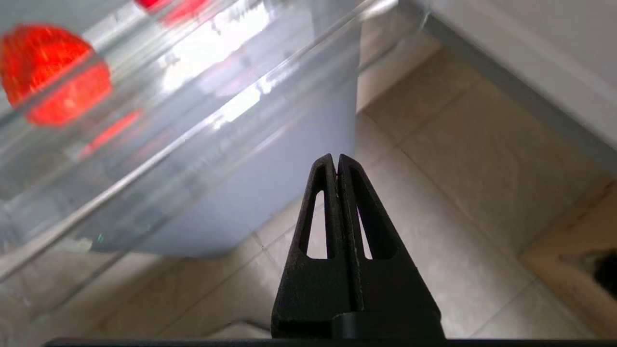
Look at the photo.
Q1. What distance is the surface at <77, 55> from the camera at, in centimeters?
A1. 25.8cm, roughly.

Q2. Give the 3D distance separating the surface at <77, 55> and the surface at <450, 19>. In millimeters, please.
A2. Around 317mm.

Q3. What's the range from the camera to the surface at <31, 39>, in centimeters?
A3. 24.3cm, roughly.

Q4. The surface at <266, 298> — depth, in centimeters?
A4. The camera is 101.2cm from the surface at <266, 298>.

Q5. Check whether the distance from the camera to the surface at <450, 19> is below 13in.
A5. yes

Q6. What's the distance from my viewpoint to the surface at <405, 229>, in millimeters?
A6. Its depth is about 1023mm.

